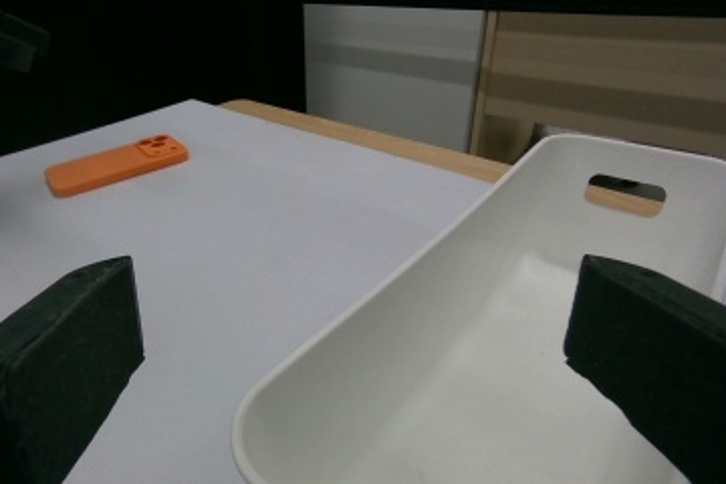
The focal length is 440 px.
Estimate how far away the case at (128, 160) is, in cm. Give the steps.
Actual span ≈ 15.0 cm
Edge pixels: (49, 184), (182, 144)
Span in pixels = sqrt((182 - 49)^2 + (184 - 144)^2) = 139 px
Depth = focal length * actual span / span in pixels = 440 * 15.0 / 139 = 47.5 cm
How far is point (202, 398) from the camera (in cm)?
23.9
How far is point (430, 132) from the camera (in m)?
1.59
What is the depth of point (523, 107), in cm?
136.5
